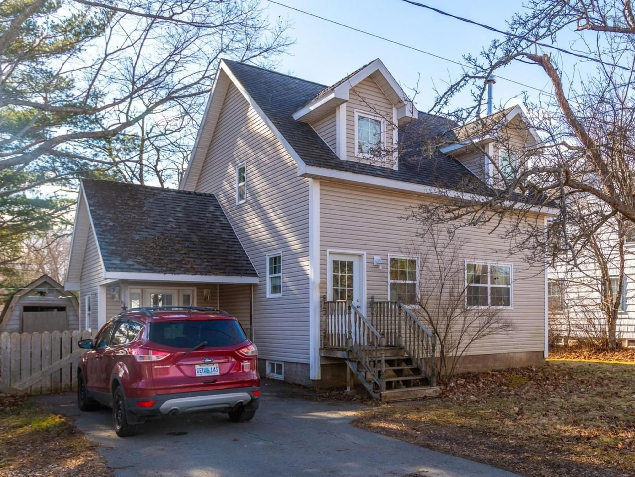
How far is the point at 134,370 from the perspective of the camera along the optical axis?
295 inches

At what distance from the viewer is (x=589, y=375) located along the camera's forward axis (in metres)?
14.7

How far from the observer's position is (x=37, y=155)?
1652 cm

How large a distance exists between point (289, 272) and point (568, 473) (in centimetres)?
813

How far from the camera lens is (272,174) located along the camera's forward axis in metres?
14.2

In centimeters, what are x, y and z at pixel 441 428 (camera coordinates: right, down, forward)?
(183, 280, 840)

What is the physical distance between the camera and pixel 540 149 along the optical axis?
27.7 ft

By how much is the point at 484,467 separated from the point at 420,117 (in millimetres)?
12389

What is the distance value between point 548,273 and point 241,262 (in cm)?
1094

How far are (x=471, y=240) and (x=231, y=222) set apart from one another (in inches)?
264

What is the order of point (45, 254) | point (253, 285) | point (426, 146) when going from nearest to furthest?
point (426, 146)
point (253, 285)
point (45, 254)

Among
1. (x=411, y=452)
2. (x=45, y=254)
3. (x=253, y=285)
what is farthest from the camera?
(x=45, y=254)

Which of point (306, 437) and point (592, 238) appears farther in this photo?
point (592, 238)

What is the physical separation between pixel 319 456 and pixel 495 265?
10421 mm

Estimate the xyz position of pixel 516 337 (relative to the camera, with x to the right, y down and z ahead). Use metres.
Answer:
(5.64, 2.82, 16.16)

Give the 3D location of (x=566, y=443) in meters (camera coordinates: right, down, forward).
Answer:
(3.27, 2.69, 7.50)

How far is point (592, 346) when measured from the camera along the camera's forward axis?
21354 millimetres

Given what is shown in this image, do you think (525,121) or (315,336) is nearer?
(525,121)

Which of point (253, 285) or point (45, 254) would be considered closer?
point (253, 285)

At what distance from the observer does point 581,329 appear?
2198 centimetres

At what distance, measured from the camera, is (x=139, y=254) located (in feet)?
43.5

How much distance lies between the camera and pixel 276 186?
14008 mm

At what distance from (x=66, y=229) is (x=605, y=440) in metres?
23.8
